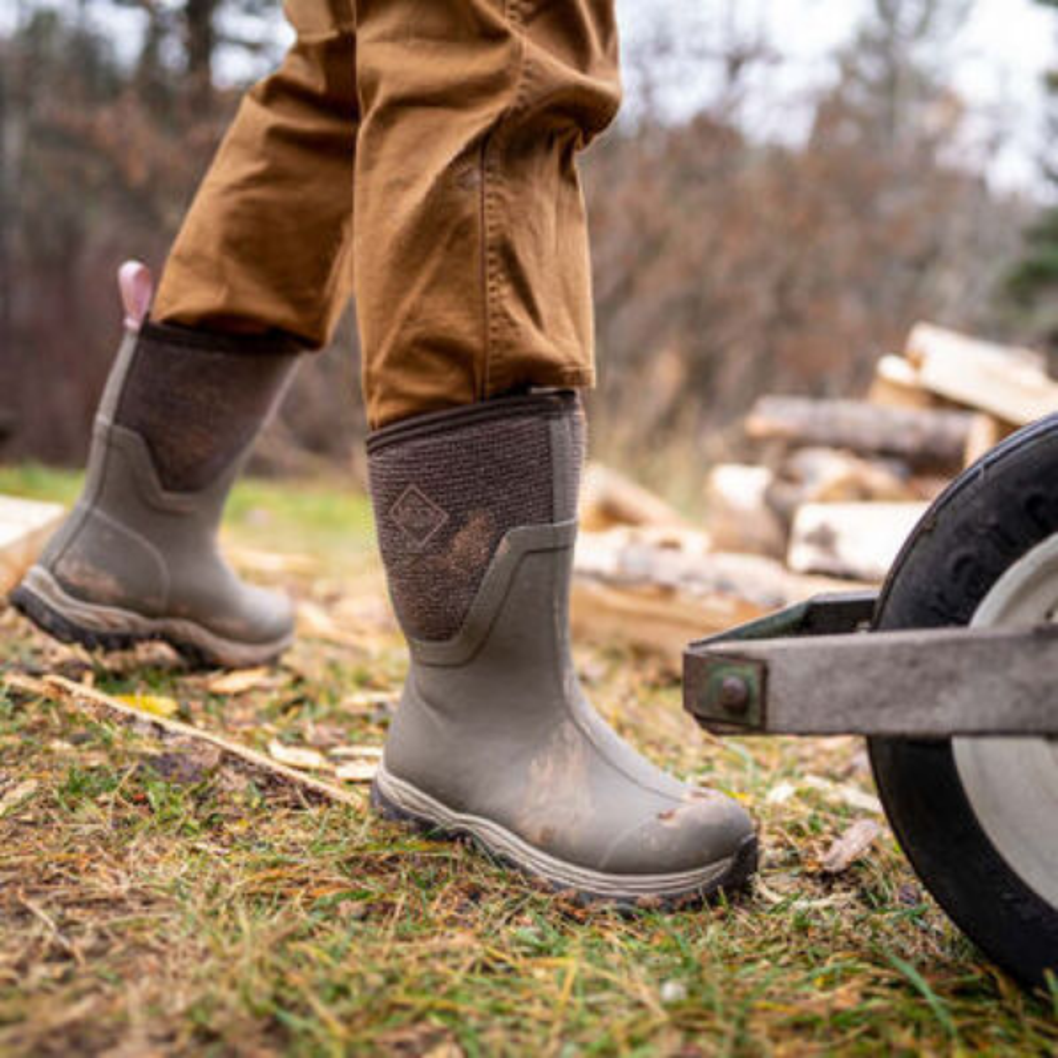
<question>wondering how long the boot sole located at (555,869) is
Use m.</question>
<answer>roughly 0.28 m</answer>
